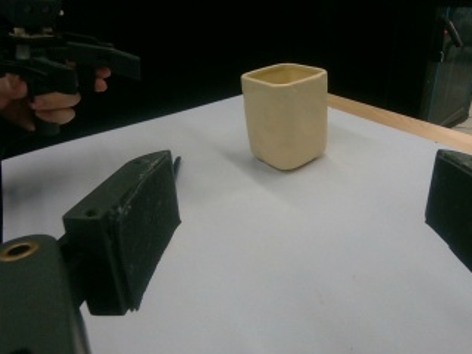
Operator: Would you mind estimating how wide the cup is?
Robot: Close to 99 millimetres.
